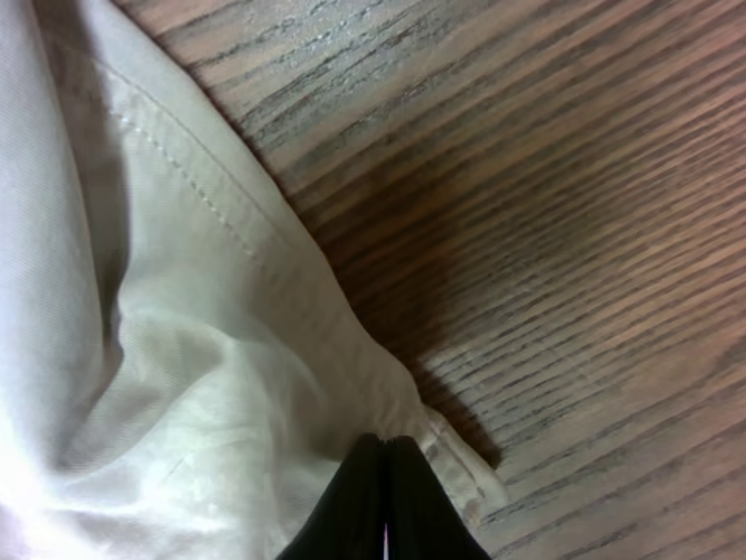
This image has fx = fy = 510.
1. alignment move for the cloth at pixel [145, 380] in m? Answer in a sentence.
Lining up the fingers on the cloth at pixel [145, 380] means moving them 0.051 m to the left and 0.006 m up.
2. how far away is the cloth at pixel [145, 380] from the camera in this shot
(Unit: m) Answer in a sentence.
The range from the camera to the cloth at pixel [145, 380] is 0.108 m.
